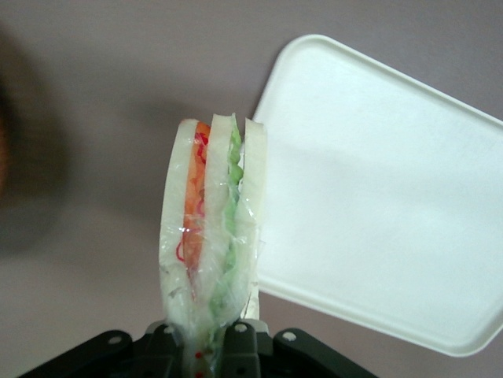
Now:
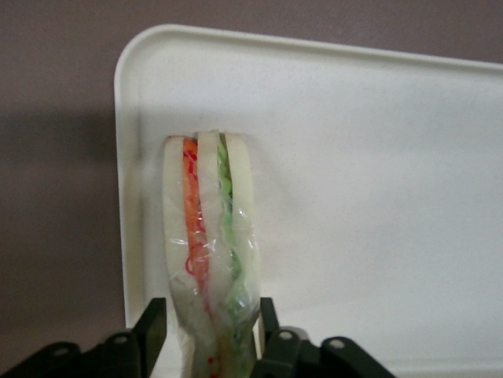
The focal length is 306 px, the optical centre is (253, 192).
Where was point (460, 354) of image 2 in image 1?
[421, 326]
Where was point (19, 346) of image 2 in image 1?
[138, 208]
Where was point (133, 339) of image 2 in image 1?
on the gripper
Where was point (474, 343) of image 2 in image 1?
[433, 321]
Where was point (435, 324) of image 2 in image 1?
[412, 297]
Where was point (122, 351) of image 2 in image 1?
on the gripper
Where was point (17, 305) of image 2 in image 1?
[149, 181]
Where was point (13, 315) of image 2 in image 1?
[144, 186]
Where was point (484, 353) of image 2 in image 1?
[437, 331]
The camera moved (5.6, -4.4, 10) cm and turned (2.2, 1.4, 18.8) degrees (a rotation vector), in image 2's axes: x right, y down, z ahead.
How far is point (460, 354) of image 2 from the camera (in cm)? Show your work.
Match in image 1: (421, 326)
Lens distortion: small
Without the rotation = (421, 326) rotated by (-2.2, -1.4, -18.8) degrees = (450, 277)
Disparity in y = 277 - 354 = -77 px
Pixels from centre = 277 - 192 = 85 px
Depth = (focal length · move down - pixels from centre · move ahead) / disparity = (306 · (-4.4) - 85 · 10) / (-77) = (-1346.4 - 850) / (-77) = -2196.4 / (-77) = 28.5 cm
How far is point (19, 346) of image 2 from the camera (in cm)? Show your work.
Match in image 1: (138, 208)
Lens distortion: small
Without the rotation = (138, 208) rotated by (-2.2, -1.4, -18.8) degrees = (142, 258)
Disparity in x = 142 - 19 = 123 px
Pixels from centre = 142 - 253 = -111 px
Depth = (focal length · move right - pixels from centre · move ahead) / disparity = (306 · 5.6 - (-111) · 10) / 123 = (1713.6 - (-1110)) / 123 = 2823.6 / 123 = 23.0 cm
